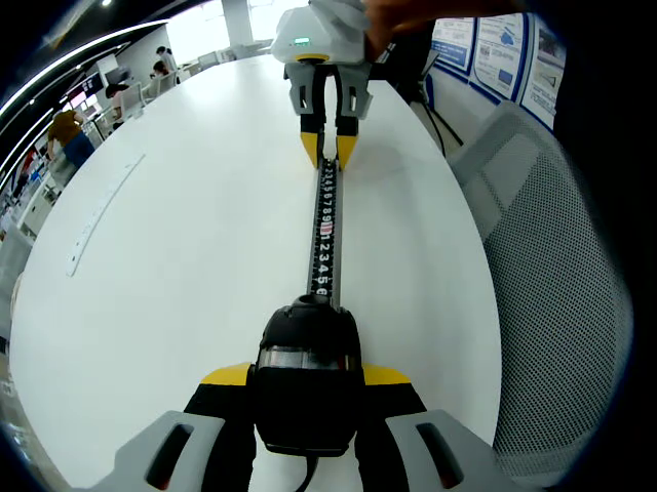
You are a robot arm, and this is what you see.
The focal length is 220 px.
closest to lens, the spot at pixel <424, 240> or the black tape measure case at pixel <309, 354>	The black tape measure case at pixel <309, 354>
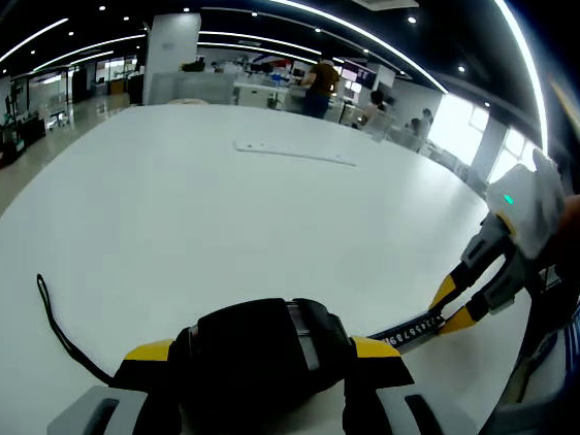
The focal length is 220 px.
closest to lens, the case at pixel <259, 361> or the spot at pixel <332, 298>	The case at pixel <259, 361>
